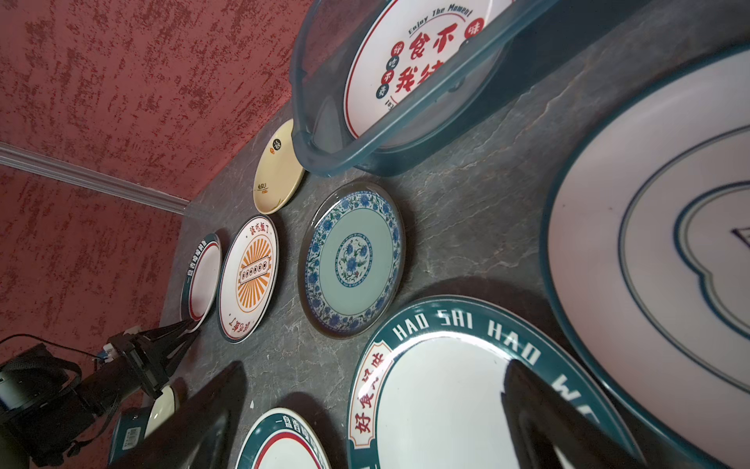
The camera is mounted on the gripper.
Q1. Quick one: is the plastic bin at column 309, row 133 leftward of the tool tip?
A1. Yes.

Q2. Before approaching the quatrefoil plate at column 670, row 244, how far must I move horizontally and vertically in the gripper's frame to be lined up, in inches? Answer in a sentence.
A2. To line the gripper up with the quatrefoil plate at column 670, row 244 in its own frame, it should move 6.0 in to the right and 0.8 in up.

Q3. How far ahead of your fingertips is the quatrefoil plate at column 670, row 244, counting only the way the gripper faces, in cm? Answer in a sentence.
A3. Counting only the direction the gripper points, the quatrefoil plate at column 670, row 244 is ahead of the jaw tips by 5.1 cm.

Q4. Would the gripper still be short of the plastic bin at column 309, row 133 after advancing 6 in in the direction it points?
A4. Yes.

